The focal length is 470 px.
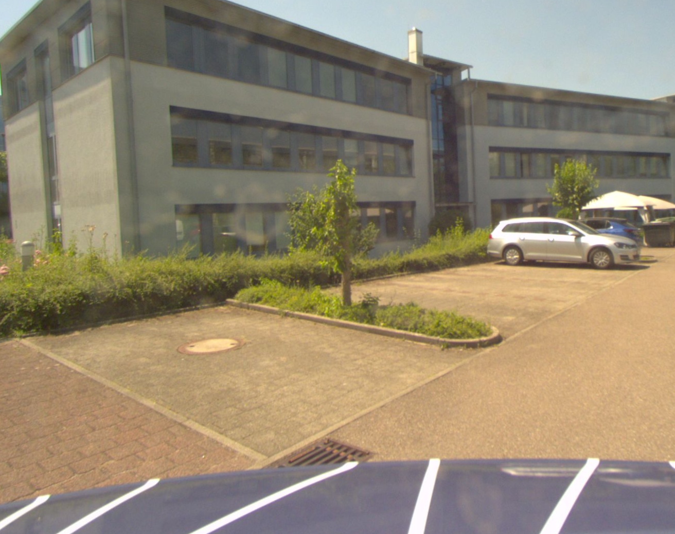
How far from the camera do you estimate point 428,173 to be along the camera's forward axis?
974 inches

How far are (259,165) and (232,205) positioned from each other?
199 centimetres

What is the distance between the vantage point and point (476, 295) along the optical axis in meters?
9.58

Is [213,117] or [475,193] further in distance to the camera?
[475,193]

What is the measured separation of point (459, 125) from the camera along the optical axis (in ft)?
87.8

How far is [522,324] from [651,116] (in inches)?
1316

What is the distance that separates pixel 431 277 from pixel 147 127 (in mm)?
10063

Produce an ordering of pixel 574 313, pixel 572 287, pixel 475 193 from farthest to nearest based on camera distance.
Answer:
pixel 475 193 → pixel 572 287 → pixel 574 313

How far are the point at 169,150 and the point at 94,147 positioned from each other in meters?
2.19

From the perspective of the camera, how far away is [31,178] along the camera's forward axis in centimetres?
2246

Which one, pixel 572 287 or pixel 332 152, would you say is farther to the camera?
pixel 332 152

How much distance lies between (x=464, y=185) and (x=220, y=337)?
22.4m

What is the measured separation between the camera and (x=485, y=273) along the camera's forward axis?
43.2 ft

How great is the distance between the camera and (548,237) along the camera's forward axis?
42.0ft

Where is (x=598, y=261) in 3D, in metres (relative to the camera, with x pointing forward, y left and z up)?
(11.73, -7.20, 0.11)

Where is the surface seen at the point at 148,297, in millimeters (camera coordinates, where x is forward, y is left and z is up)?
(8276, 2832, -440)

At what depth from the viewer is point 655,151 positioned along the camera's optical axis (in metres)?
30.6

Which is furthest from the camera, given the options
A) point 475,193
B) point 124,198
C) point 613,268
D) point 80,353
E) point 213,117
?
point 475,193

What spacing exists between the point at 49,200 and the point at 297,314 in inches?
692

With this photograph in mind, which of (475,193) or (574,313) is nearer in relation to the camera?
(574,313)

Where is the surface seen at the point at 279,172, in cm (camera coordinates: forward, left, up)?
(1904, 208, 372)

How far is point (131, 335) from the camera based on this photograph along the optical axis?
25.1ft

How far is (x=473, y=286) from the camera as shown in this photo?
36.0ft
